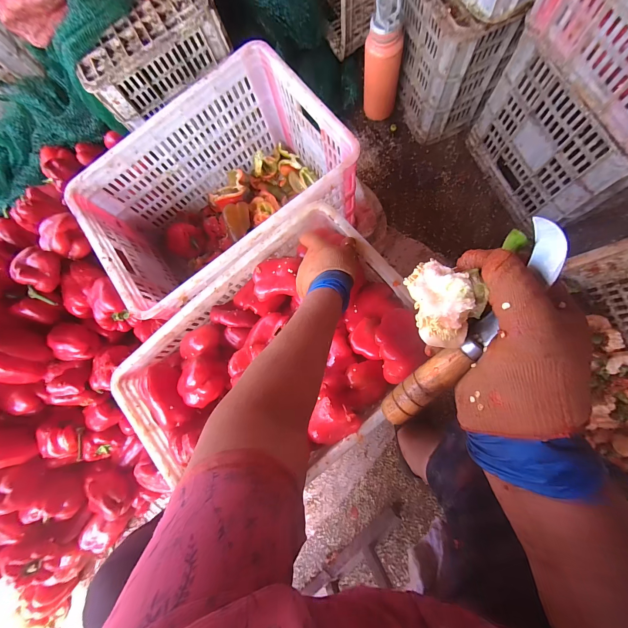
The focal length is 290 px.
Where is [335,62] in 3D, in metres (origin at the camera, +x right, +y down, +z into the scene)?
(0.063, -0.740, 0.848)

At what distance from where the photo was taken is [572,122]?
518 mm

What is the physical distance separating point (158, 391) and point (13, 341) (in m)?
0.325

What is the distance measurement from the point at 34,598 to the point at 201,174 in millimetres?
1091

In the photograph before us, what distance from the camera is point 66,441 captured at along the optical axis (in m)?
0.602

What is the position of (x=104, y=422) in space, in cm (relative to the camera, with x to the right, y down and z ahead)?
(-45.7, 23.6, 63.0)

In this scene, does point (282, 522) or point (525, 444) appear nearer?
point (525, 444)

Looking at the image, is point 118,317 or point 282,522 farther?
point 118,317

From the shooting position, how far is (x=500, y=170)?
2.351 feet

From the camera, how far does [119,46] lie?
2.127ft

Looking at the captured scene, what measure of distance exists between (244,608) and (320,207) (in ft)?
1.638

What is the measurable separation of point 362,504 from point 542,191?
0.822 m

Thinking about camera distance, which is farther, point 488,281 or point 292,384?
point 292,384

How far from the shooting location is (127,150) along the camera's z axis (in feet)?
1.994

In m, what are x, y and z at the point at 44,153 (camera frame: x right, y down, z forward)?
(-0.777, -0.462, 0.832)

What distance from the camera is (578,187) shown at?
1.831 feet

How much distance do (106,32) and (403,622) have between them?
1.102 m

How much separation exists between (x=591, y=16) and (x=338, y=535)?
3.472 feet

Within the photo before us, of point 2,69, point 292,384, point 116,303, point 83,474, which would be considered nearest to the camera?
point 292,384

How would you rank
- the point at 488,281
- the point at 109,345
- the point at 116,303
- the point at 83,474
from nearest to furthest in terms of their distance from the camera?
1. the point at 488,281
2. the point at 116,303
3. the point at 109,345
4. the point at 83,474

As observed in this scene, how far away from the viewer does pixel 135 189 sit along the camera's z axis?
0.678 m

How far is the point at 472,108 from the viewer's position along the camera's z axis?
741 millimetres

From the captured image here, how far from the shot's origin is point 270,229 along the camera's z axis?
524 millimetres
